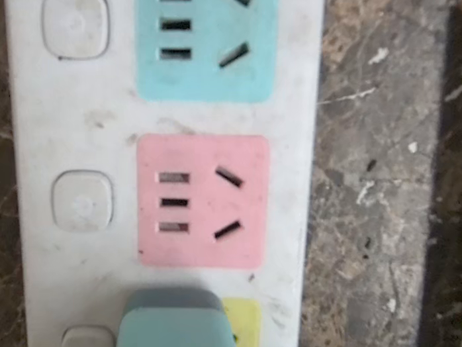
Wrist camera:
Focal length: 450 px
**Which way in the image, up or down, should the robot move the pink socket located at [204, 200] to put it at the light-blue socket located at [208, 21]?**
up

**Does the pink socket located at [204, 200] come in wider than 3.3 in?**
nope

